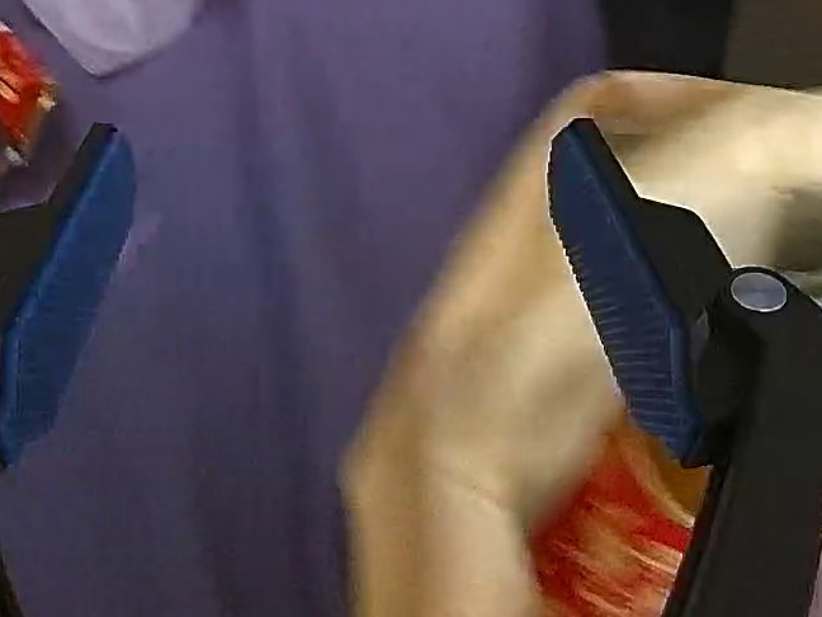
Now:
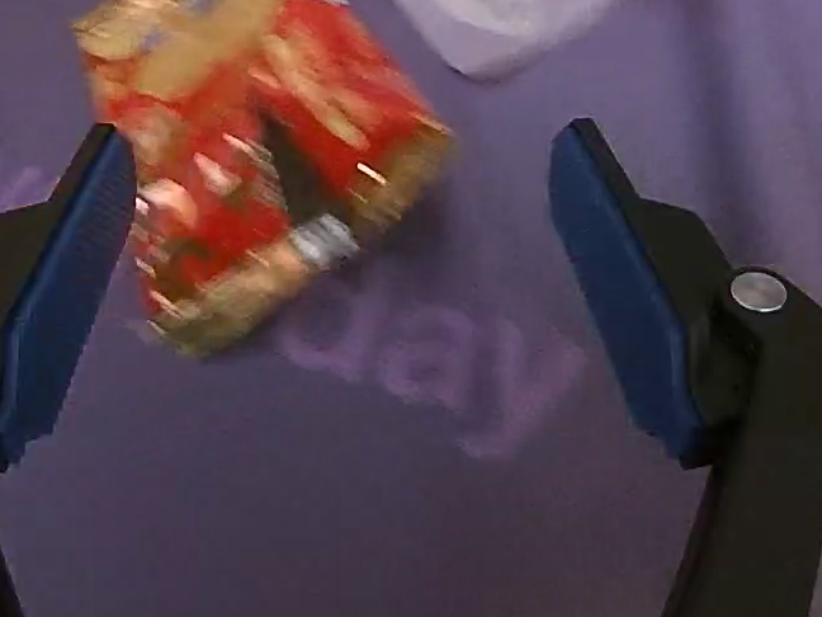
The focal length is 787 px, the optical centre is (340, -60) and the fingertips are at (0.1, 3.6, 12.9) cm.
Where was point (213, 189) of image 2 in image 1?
out of view
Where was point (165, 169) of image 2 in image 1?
out of view
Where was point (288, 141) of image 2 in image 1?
out of view
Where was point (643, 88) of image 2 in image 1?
[206, 71]
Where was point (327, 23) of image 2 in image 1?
[1, 43]
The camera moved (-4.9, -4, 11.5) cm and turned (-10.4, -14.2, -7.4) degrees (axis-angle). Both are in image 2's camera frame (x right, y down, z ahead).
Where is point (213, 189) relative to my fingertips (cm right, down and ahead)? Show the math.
Same point in image 1: out of view, so can't triangulate
Depth by eye ≈ 14.4 cm
Right of the camera ≈ -2.4 cm
Down from the camera ≈ 4.8 cm
Offset = (right, down, depth) - fingertips = (-2.4, 4.8, 14.4) - (0.1, 3.6, 12.9) = (-2.5, 1.2, 1.5) cm
Would closing now pinch that exact spot? maybe
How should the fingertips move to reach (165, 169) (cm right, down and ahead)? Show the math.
Same point in image 1: out of view, so can't triangulate
Depth by eye ≈ 15.2 cm
Right of the camera ≈ -3.5 cm
Down from the camera ≈ 4.6 cm
Offset = (right, down, depth) - fingertips = (-3.5, 4.6, 15.2) - (0.1, 3.6, 12.9) = (-3.6, 1.0, 2.3) cm
Would closing now pinch that exact spot? no
